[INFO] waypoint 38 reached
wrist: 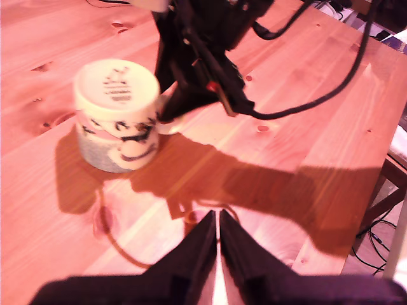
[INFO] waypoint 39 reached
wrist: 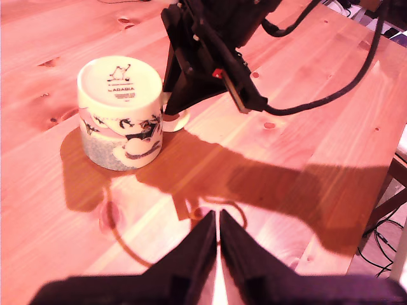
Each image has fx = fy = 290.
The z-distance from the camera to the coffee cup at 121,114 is 24.0 cm.
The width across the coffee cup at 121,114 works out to 9.8 cm.
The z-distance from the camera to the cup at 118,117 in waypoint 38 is 24.1 cm.
